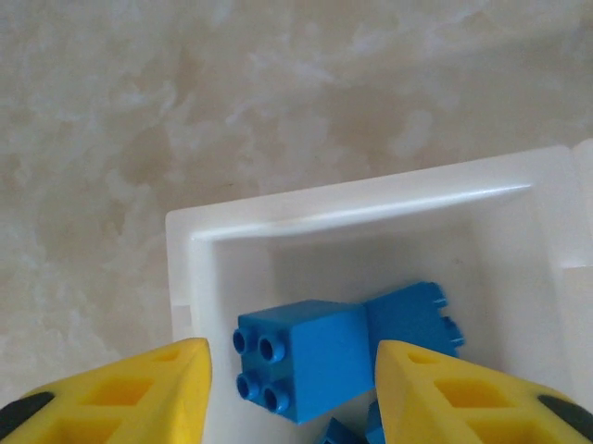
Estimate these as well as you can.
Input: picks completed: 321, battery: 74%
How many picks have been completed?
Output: 321 picks have been completed.
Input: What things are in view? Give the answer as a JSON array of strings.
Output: ["white container", "blue toy bricks", "yellow gripper fingers", "beige marbled surface"]
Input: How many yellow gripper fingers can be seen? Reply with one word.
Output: Two
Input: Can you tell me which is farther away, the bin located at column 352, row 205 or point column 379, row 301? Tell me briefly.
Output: Looks like point column 379, row 301.
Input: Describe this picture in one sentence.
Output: Two yellow gripper fingers reach over a white container holding blue studded toy bricks, which sits on a beige marbled surface.
